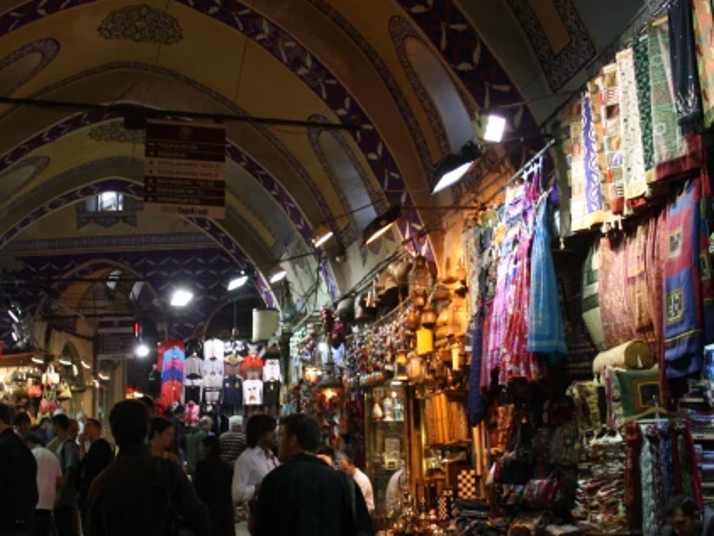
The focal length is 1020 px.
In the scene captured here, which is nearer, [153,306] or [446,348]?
[446,348]

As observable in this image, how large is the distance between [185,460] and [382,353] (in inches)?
272

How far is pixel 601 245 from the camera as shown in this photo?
7.03 meters

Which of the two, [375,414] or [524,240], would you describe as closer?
[524,240]

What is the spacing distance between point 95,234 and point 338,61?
1227 centimetres

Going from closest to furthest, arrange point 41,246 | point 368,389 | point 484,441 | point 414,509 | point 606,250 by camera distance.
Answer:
1. point 606,250
2. point 484,441
3. point 414,509
4. point 368,389
5. point 41,246

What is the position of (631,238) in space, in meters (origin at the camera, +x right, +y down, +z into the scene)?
(1.77, -0.19, 6.61)

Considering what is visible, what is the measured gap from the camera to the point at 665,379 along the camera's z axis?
5.87m

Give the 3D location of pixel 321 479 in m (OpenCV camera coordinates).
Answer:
(-0.13, 0.78, 3.76)

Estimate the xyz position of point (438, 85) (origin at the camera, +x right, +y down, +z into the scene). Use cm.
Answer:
(77, -172, 965)

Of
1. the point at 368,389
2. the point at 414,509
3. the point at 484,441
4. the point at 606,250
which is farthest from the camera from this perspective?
the point at 368,389

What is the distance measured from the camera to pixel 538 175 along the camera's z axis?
782 centimetres

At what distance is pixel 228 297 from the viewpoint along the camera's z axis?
918 inches

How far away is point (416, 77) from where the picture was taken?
32.3 ft

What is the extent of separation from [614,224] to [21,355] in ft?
43.2

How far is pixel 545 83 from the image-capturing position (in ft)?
26.0

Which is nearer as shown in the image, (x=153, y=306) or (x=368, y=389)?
(x=368, y=389)

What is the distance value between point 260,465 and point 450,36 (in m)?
3.81

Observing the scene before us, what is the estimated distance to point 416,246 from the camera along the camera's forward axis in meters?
10.6

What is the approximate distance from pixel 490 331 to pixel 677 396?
2.24 metres

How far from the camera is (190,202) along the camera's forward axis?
32.4 feet

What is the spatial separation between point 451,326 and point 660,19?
391 cm

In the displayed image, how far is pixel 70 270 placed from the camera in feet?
71.6
